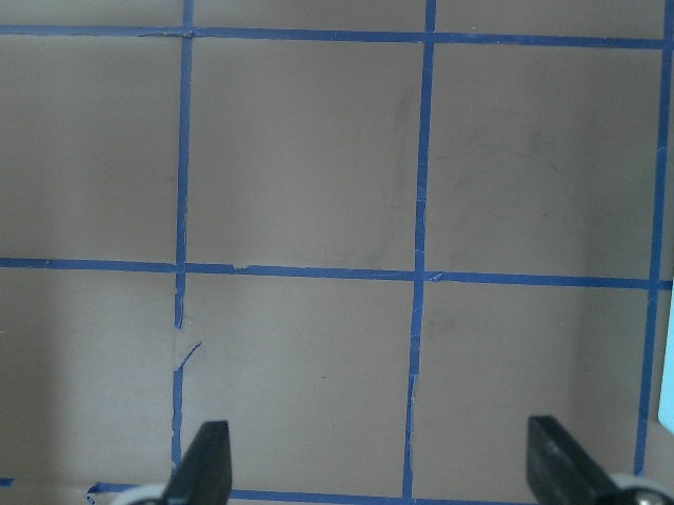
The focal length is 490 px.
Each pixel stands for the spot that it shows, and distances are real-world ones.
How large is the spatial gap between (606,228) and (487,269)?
0.415 feet

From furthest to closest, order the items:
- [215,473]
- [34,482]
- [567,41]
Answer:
1. [34,482]
2. [567,41]
3. [215,473]

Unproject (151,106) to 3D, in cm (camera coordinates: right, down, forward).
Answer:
(-19.5, -14.5, 49.4)

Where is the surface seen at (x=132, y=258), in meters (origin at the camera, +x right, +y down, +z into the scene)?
(-0.219, 0.009, 0.504)

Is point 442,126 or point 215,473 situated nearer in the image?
point 215,473

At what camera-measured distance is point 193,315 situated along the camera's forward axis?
1.660ft

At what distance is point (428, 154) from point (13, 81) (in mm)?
431

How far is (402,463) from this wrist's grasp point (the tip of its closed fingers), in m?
0.391

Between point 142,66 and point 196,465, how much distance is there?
0.474 metres

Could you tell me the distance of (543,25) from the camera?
1.580 feet

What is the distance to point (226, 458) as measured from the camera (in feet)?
0.465

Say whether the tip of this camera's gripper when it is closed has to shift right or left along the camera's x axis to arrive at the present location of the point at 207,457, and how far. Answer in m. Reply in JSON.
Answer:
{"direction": "left", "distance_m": 0.045}

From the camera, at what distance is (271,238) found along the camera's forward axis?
500 millimetres

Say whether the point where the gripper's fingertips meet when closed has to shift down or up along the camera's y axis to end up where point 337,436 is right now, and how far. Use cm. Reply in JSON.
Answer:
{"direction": "down", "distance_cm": 13.6}

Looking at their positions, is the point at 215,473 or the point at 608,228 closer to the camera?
the point at 215,473

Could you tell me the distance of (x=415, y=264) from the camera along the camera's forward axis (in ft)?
1.636

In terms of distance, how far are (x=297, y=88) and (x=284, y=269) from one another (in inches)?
7.24

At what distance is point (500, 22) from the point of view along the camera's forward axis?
1.582 ft

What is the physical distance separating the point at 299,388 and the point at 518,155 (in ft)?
1.076

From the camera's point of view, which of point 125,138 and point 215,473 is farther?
point 125,138

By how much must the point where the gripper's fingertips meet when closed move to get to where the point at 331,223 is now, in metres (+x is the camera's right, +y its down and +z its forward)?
(-0.023, -0.086, 0.338)

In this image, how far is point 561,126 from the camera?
19.18 inches

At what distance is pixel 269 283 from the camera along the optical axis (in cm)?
50.3

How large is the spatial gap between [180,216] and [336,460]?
30.2 cm

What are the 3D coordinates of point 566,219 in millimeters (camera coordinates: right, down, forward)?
(225, -30, 492)

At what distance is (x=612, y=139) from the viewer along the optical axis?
0.487m

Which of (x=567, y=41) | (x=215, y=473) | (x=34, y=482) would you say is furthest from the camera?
(x=34, y=482)
